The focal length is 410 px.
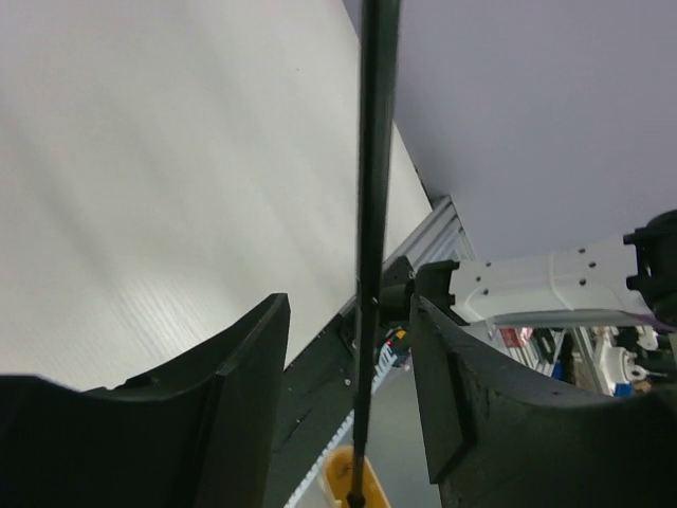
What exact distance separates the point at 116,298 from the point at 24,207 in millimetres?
103

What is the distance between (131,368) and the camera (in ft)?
1.232

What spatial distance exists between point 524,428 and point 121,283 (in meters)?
0.400

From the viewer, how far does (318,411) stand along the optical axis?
51.7 cm

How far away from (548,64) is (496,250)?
0.361m

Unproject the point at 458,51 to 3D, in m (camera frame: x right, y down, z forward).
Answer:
(0.191, -0.339, 0.685)

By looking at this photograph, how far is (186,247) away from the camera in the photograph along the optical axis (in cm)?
42.9

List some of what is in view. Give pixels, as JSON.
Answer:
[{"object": "shaft", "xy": [372, 212]}]

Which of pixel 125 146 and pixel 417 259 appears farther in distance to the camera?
pixel 417 259

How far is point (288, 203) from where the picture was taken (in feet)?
1.759

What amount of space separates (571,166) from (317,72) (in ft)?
1.473

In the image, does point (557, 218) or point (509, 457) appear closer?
point (509, 457)

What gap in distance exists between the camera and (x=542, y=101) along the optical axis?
66.2cm

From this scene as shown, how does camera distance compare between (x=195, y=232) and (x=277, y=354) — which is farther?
(x=195, y=232)

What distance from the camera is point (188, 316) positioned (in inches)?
16.57

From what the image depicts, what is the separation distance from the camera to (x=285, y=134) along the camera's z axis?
54.7cm

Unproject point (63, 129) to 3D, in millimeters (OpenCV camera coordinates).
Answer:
(-247, -110, 361)

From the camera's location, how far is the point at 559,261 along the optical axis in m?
0.428
